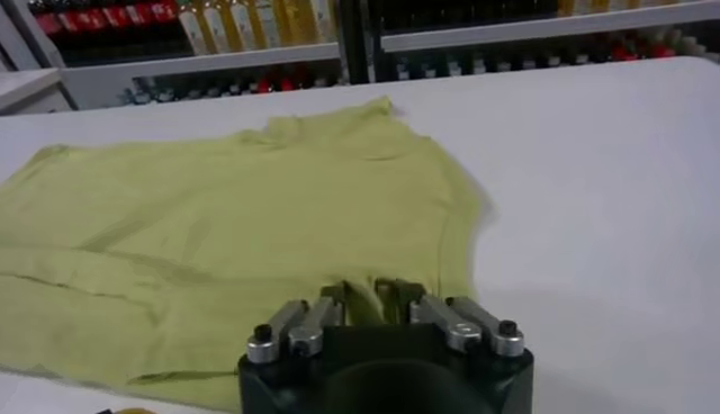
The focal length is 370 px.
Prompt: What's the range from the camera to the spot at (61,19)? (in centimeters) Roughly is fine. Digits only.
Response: 102

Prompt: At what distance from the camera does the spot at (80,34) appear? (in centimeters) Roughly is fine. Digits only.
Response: 104

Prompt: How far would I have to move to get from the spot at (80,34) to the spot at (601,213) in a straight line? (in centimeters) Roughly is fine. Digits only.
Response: 133

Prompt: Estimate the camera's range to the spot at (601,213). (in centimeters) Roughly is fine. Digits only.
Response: 28

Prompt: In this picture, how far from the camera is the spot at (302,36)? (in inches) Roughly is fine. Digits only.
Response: 39

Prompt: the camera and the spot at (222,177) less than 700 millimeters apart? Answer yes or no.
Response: yes

